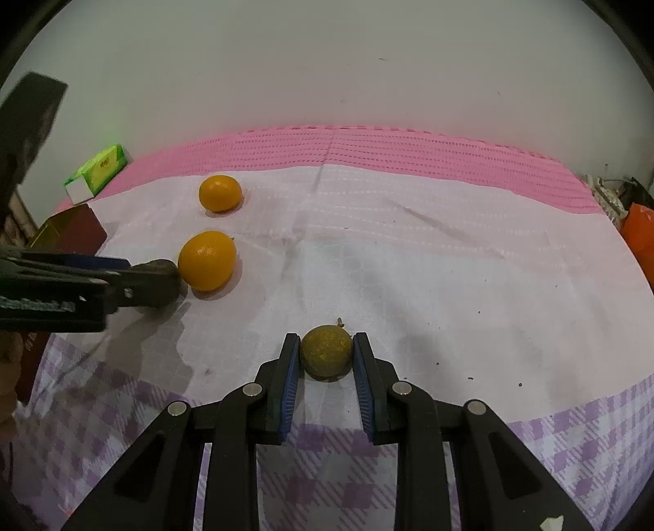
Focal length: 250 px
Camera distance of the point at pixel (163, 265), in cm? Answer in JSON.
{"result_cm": 14.2}
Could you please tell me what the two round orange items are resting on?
The pink and white cloth.
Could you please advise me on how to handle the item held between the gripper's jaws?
Hold it gently but securely so that it doesn't get bruised or slip out.
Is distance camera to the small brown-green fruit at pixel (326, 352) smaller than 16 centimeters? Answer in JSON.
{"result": true}
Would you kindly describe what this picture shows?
A black gripper holds a small round greenish-brown fruit over a pink, white and purple checked cloth, with two round orange items, a green box and another black robotic arm nearby.
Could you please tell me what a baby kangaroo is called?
A baby kangaroo is called a joey.
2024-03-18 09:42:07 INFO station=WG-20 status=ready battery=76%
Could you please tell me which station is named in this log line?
The station is WG-20.
